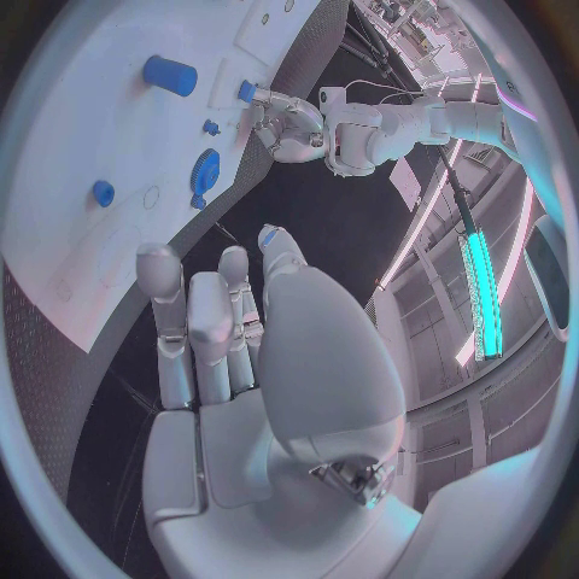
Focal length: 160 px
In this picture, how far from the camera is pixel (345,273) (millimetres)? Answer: 1123 millimetres
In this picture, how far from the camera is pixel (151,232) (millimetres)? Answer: 170 millimetres
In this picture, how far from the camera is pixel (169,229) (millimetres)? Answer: 211 millimetres
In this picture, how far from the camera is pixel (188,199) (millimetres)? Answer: 222 millimetres
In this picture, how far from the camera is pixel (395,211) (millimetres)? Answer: 957 millimetres
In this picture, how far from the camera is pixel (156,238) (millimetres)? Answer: 186 millimetres
